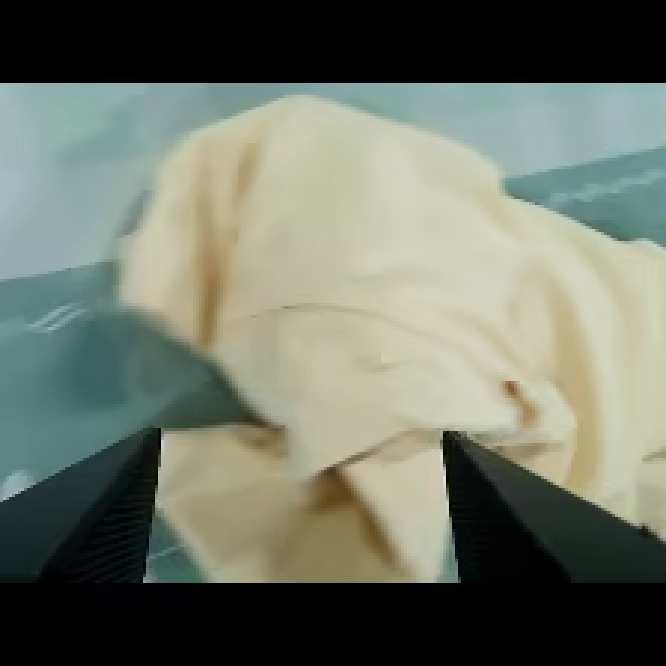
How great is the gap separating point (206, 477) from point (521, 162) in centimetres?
26.4

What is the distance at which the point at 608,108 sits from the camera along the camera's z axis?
1.521 feet

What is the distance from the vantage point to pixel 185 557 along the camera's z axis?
1.044 ft

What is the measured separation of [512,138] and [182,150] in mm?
209

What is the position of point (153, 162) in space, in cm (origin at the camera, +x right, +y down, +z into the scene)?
(-6.5, -7.5, 29.4)

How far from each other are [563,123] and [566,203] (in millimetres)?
49

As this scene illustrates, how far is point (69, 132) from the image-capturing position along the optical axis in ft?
0.902

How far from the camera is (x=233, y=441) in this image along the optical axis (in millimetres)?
303

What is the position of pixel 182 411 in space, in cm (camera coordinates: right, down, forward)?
(-5.5, 2.9, 31.1)

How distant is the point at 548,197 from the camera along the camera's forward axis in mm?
435

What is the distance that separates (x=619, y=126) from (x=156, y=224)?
335 mm

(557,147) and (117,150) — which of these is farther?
(557,147)

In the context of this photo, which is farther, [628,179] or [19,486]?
[628,179]

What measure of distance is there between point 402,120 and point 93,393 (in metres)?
0.206

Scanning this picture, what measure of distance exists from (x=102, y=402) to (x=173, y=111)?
0.408 feet

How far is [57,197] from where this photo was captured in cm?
27.4

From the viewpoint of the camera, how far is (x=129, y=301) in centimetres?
29.3

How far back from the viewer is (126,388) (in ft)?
0.969

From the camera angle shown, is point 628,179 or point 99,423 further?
point 628,179

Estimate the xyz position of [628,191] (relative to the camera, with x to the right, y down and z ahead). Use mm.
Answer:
(214, -103, 481)

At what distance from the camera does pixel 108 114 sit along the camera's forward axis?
0.283 metres
